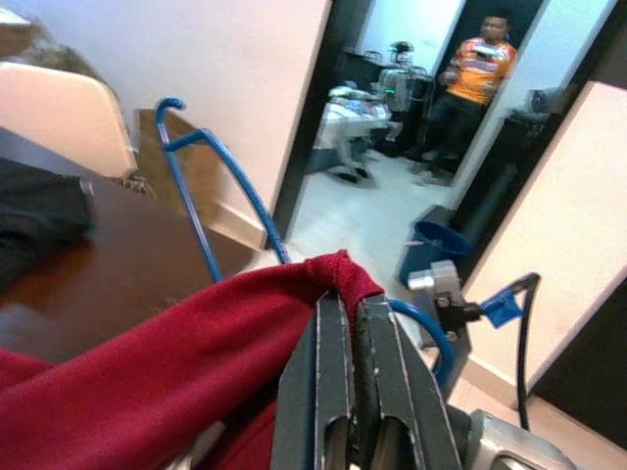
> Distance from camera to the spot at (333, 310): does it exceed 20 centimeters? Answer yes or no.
no
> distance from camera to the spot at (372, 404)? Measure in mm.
Approximately 71 millimeters.
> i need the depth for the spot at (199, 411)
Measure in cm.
I'd say 11.5 centimeters.
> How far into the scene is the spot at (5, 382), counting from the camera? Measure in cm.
I'd say 24.5 centimeters.
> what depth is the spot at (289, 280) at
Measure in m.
That's 0.112 meters.
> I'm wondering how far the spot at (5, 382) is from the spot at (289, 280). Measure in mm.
It's about 242 millimeters.
